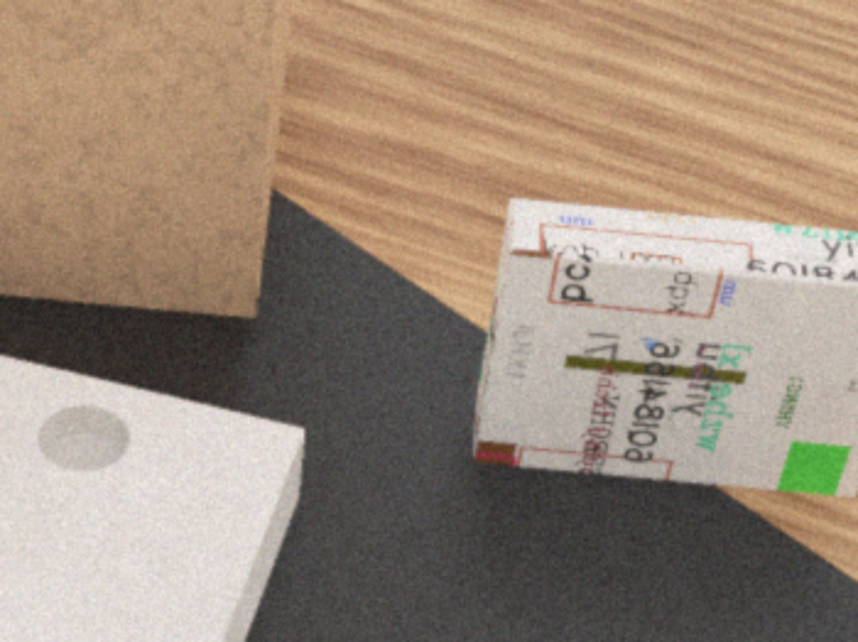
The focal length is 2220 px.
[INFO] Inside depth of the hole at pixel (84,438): 8 mm
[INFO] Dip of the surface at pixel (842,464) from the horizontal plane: 90°
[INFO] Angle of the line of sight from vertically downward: 47°
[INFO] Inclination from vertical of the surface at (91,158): 0°
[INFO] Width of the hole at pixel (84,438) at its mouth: 18 mm
